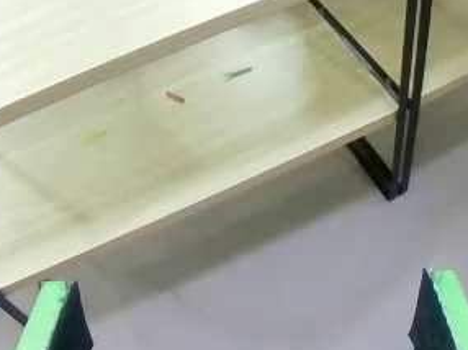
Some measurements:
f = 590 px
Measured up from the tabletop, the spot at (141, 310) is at 0 mm.
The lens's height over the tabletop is 585 mm.
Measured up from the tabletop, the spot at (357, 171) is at 0 mm.
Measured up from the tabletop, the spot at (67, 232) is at 157 mm.
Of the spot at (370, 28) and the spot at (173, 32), the spot at (173, 32) is higher.
